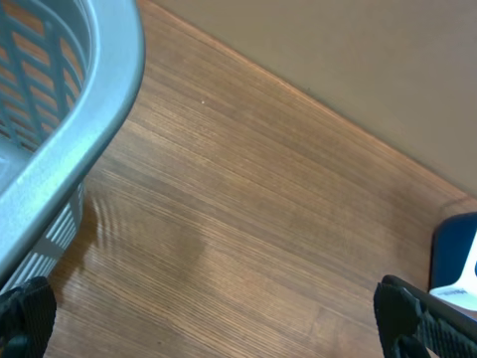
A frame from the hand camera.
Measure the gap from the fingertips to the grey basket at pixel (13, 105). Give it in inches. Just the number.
10.3
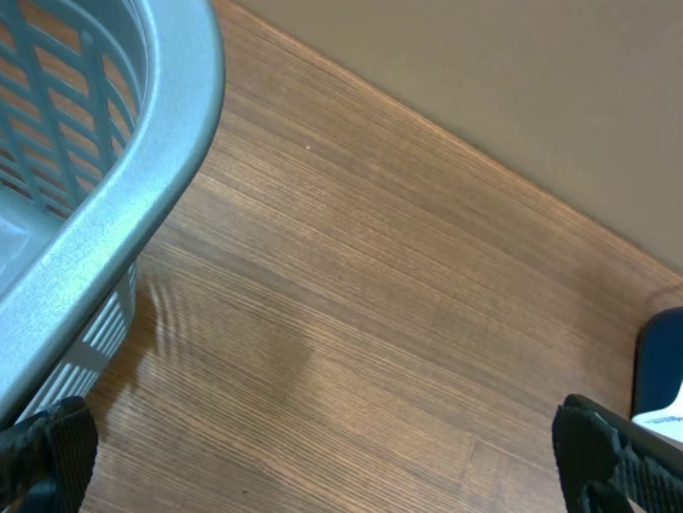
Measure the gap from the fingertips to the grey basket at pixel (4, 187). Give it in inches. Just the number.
13.8
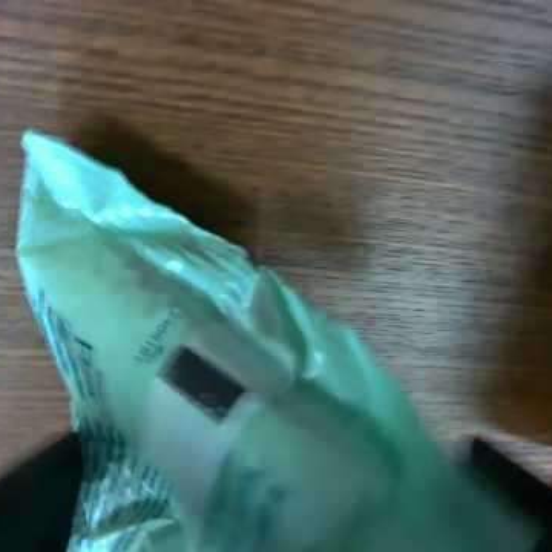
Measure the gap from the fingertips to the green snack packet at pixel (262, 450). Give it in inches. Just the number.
0.9
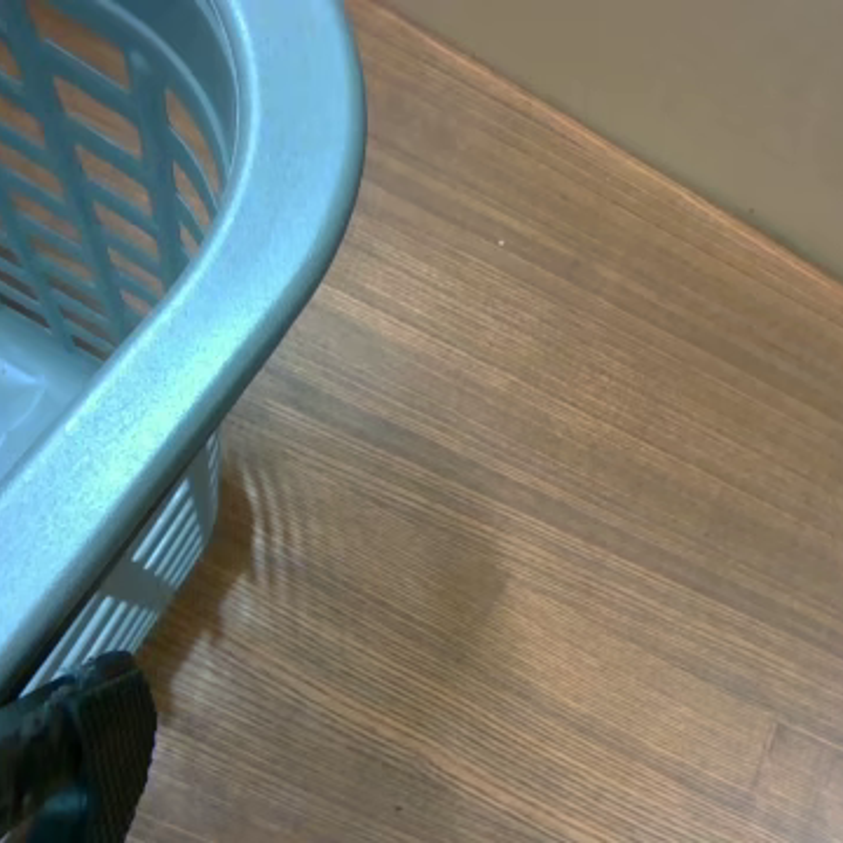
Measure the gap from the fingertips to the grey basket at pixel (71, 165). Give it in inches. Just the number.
8.3
